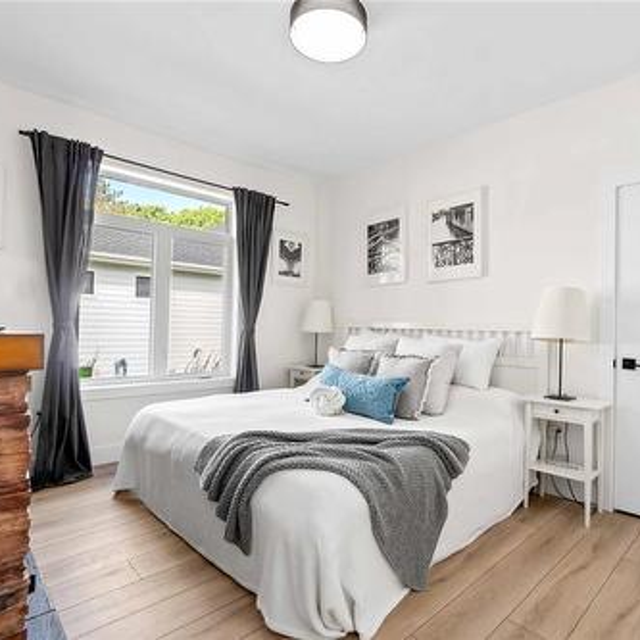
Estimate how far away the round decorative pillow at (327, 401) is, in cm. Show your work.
Edge pixels: (309, 401), (345, 401)
Physical size ≈ 21.2 cm
Size in pixels = 345 - 309 = 36 px
Focal length ≈ 430 px
Distance from the camera = focal length * physical size / size in pixels = 430 * 21.2 / 36 = 253.2 cm
